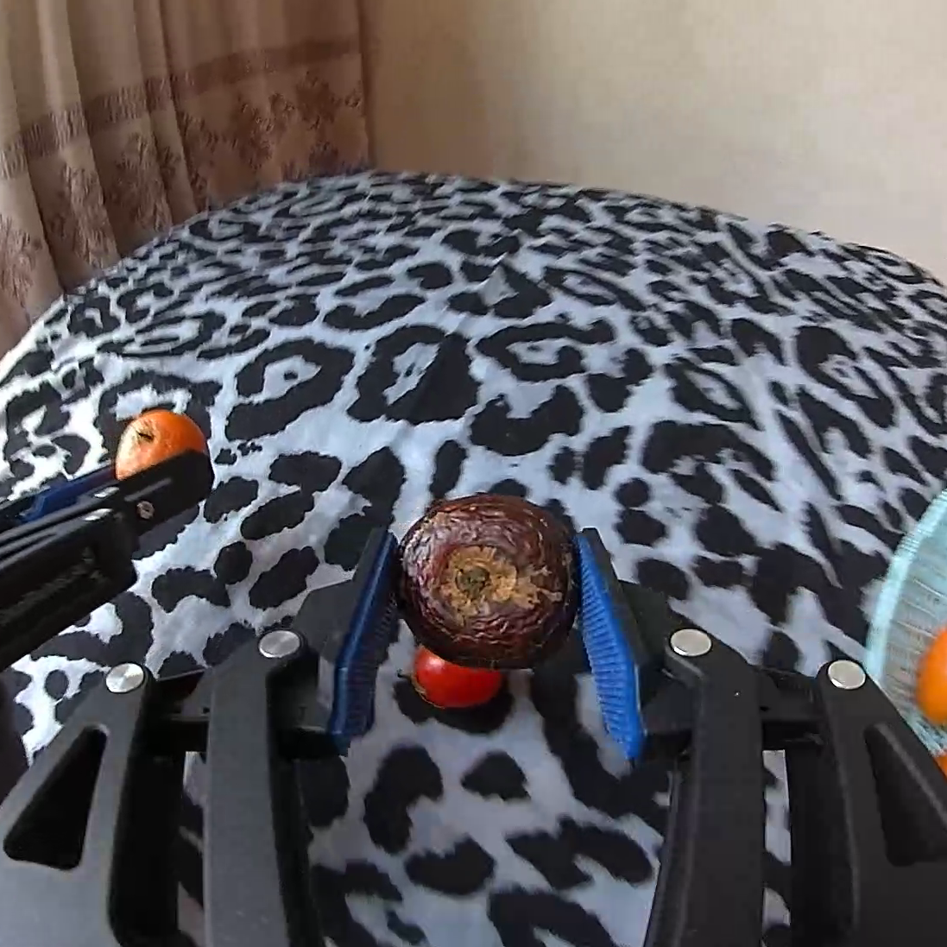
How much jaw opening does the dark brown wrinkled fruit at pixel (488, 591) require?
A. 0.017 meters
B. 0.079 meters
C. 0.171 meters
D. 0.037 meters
D
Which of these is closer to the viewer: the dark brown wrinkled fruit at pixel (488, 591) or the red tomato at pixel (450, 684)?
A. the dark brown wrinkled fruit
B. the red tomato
A
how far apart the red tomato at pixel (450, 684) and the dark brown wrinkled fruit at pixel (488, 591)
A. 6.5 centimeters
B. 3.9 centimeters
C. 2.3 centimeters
A
